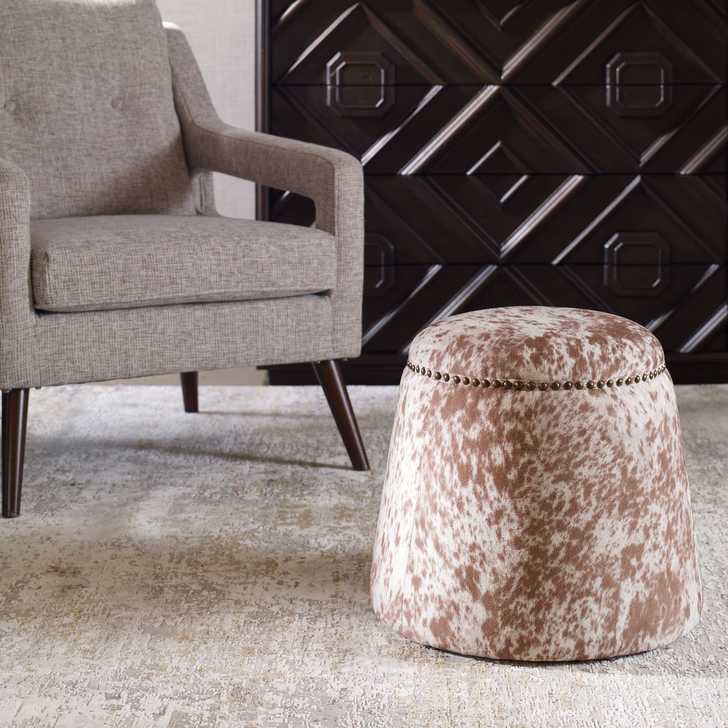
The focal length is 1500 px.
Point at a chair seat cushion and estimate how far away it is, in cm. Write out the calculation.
Location: (175, 261)
Endpoints: (33, 262), (334, 258)
Size in the image = √((334 - 33)² + (262 - 258)²) = 301 px
Physical size ≈ 51.5 cm
Distance = focal length · physical size / size in the image = 1500 · 51.5 / 301 = 256.6 cm
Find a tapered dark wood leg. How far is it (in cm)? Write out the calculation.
Location: (342, 410)
Endpoints: (324, 361), (364, 469)
Size in the image = √((364 - 324)² + (469 - 361)²) = 115 px
Physical size ≈ 21.1 cm
Distance = focal length · physical size / size in the image = 1500 · 21.1 / 115 = 275.2 cm
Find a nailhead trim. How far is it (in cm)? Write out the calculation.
Location: (534, 383)
Endpoints: (407, 364), (665, 370)
Size in the image = √((665 - 407)² + (370 - 364)²) = 258 px
Physical size ≈ 34.4 cm
Distance = focal length · physical size / size in the image = 1500 · 34.4 / 258 = 200.0 cm
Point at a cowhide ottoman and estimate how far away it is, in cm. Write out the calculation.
Location: (537, 491)
Endpoints: (528, 307), (546, 659)
Size in the image = √((546 - 528)² + (659 - 307)²) = 352 px
Physical size ≈ 47.0 cm
Distance = focal length · physical size / size in the image = 1500 · 47.0 / 352 = 200.3 cm
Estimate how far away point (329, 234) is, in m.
2.688
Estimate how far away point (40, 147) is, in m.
2.941
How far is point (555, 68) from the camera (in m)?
3.382
